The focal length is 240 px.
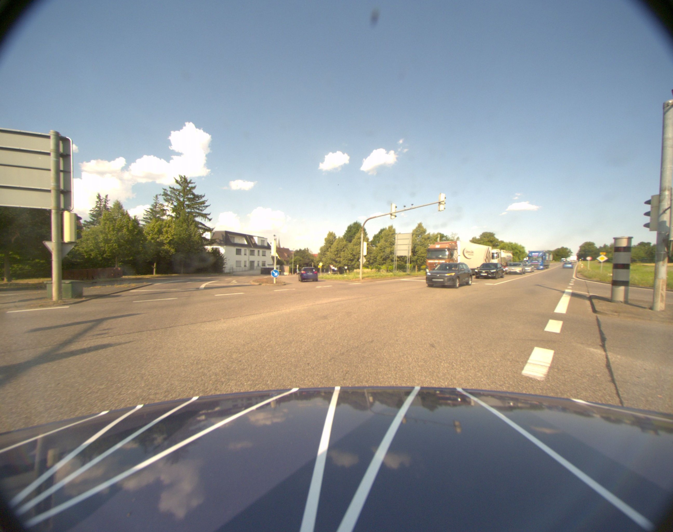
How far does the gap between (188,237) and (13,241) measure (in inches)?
949

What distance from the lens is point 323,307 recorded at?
896cm

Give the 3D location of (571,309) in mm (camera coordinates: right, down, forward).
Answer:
(8588, 1513, 8705)

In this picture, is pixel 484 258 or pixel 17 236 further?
pixel 484 258

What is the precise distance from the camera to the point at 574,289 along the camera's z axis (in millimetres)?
15059

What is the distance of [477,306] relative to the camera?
9217mm

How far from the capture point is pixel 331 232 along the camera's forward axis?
57916 millimetres

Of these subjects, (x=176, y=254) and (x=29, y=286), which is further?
(x=176, y=254)

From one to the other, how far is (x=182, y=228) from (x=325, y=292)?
110 feet

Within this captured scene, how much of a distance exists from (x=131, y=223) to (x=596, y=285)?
42.7 metres

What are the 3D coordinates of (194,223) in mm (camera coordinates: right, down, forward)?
(-23005, -7315, 37858)

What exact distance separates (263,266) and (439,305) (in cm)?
6270

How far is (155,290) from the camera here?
15.0 metres

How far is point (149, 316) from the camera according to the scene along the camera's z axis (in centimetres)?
756

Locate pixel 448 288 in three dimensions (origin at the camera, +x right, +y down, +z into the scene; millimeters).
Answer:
(7345, 1341, 15737)

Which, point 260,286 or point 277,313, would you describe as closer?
point 277,313

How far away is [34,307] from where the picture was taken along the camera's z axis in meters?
8.52

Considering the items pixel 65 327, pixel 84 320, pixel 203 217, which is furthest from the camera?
pixel 203 217

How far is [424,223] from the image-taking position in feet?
149

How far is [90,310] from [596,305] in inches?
725

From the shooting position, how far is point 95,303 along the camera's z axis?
31.6 ft

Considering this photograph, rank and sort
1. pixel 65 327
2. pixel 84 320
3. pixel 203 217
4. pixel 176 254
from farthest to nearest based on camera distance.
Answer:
pixel 203 217, pixel 176 254, pixel 84 320, pixel 65 327

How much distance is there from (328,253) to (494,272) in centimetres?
3434
